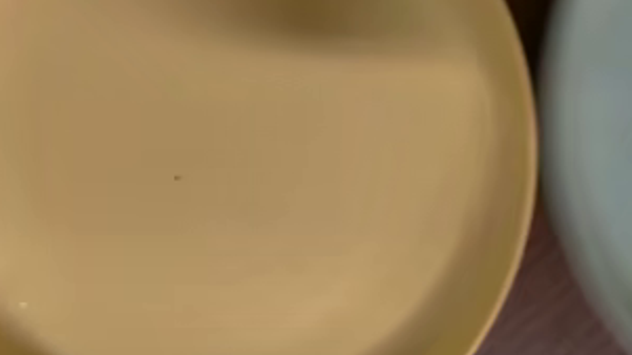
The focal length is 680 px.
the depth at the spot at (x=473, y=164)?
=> 18.5 cm.
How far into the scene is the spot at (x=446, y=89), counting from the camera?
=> 18.4 cm.
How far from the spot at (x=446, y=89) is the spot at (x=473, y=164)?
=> 2.2 cm.
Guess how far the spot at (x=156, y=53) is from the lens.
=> 19.4 cm.
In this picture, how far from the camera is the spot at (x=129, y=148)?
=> 19.9 cm.
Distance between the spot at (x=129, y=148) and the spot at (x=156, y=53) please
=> 2.8 cm.
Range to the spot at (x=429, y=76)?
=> 18.4 cm.
